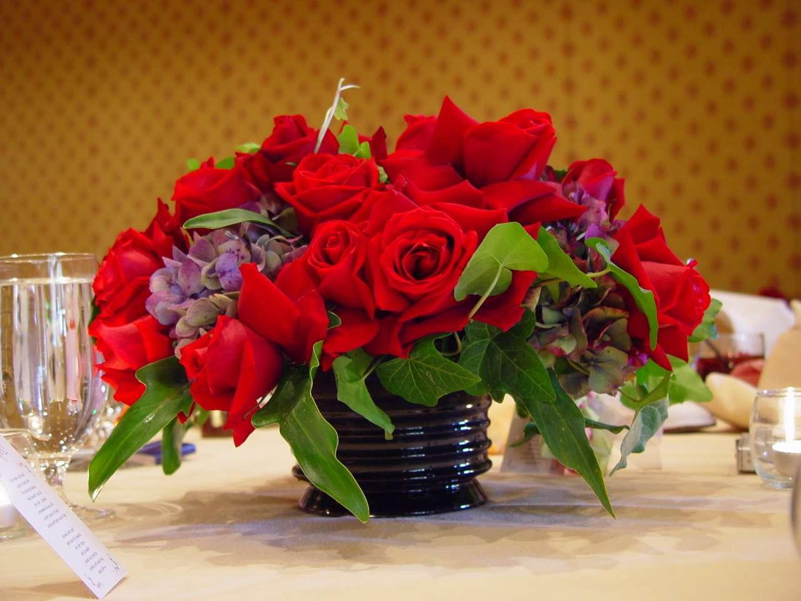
Determine the distance from the dark blue ceramic vase near (x=411, y=454) to the red rose cluster near (x=375, y=251).
around 15.6 cm

Distance from camera to the red rose cluster: does it exceed 200 cm?
nope

distance from camera to the flower centerpiece?
around 78.5 cm

For this image, determine the depth of the dark blue ceramic vase.
around 88.1 cm

Is the gap between the camera and the vase base near (x=400, y=501) smaller than 200 cm?
yep

